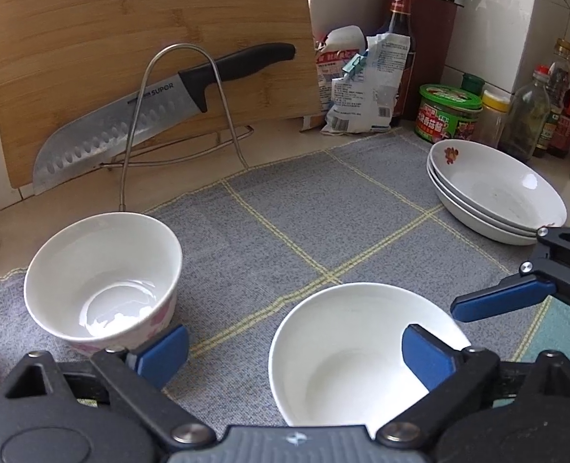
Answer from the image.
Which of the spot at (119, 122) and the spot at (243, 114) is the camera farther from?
The spot at (243, 114).
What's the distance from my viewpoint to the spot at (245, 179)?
About 38.0 centimetres.
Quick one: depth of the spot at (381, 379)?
About 20.1 centimetres.
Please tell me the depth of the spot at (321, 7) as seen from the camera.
About 46.9 centimetres.
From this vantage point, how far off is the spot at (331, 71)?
About 48.9 centimetres.
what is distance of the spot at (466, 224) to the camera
About 33.5 centimetres.
